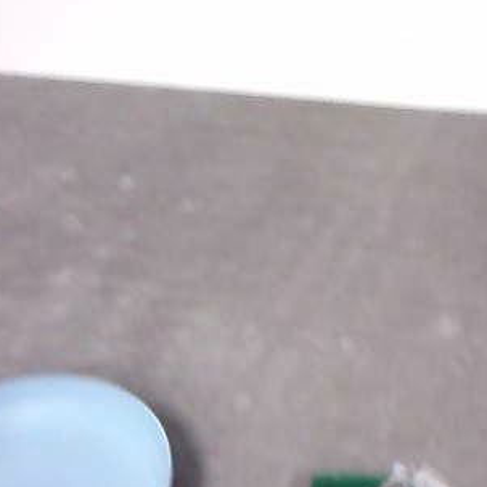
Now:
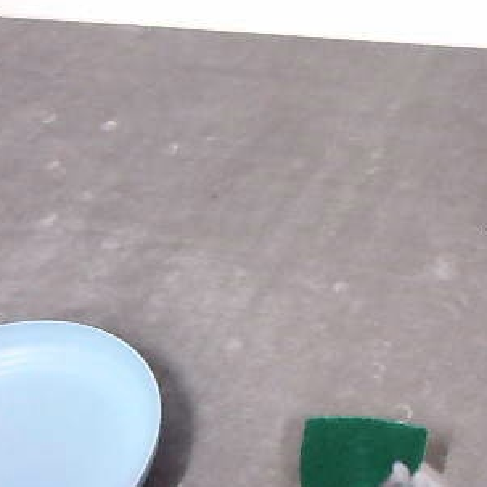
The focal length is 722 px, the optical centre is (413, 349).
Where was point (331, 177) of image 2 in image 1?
[340, 236]
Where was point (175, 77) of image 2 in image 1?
[191, 137]
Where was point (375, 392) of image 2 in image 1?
[380, 449]
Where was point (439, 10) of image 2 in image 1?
[445, 76]
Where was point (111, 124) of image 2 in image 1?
[127, 181]
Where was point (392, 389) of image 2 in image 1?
[397, 446]
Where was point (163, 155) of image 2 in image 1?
[177, 212]
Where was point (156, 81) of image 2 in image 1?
[172, 140]
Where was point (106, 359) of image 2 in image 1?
[119, 414]
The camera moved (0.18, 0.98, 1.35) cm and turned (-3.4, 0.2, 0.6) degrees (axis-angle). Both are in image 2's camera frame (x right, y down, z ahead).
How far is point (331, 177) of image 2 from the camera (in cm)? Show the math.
In image 1: (340, 236)
Lens distortion: small
Without the rotation = (340, 236) rotated by (3.4, -0.2, -0.6) degrees = (335, 192)
Parallax in y = 192 - 177 = 15 px
Pixels from centre = 192 - 349 = -157 px
Depth = (focal length * move down - pixels from centre * move ahead) / parallax = (722 * 0.98 - (-157) * 1.35) / 15 = (707.56 - (-211.95)) / 15 = 919.51 / 15 = 61.3 cm
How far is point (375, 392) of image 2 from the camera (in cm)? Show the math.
In image 1: (380, 449)
Lens distortion: small
Without the rotation = (380, 449) rotated by (3.4, -0.2, -0.6) degrees = (379, 406)
Parallax in y = 406 - 392 = 14 px
Pixels from centre = 406 - 349 = 57 px
Depth = (focal length * move down - pixels from centre * move ahead) / parallax = (722 * 0.98 - 57 * 1.35) / 14 = (707.56 - 76.95) / 14 = 630.61 / 14 = 45.0 cm
